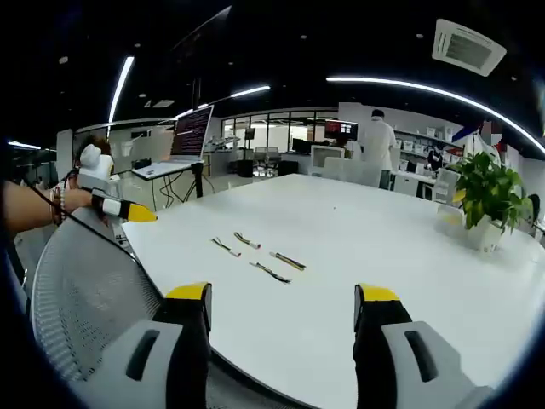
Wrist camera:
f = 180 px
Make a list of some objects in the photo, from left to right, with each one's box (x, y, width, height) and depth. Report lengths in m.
- small white desk: [123, 175, 422, 234], 0.357 m
- small white desk: [131, 160, 73, 51], 0.597 m
- computer monitor: [170, 106, 44, 51], 0.717 m
- computer monitor: [245, 128, 10, 13], 4.976 m
- office chair: [253, 147, 14, 15], 5.676 m
- office chair: [265, 147, 16, 29], 5.557 m
- computer monitor: [292, 138, 20, 16], 4.647 m
- office chair: [309, 145, 36, 31], 2.350 m
- office chair: [323, 157, 59, 30], 1.179 m
- computer monitor: [324, 119, 34, 22], 3.367 m
- small white desk: [391, 170, 45, 15], 2.189 m

